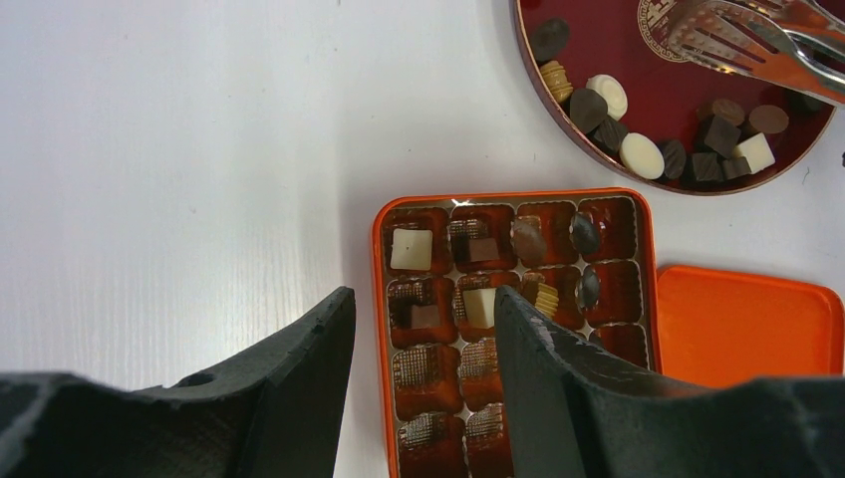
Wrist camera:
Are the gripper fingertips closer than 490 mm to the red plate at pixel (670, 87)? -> Yes
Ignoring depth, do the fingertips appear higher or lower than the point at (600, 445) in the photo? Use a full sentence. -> The fingertips are higher in the photo.
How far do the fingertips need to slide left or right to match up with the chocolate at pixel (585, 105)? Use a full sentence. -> Lining my fingers up with the chocolate at pixel (585, 105) takes a sideways move of 119 mm to the right.
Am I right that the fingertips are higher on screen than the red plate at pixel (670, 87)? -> No.
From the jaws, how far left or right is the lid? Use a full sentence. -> The left/right displacement of the lid relative to the tool tip is 271 mm to the right.
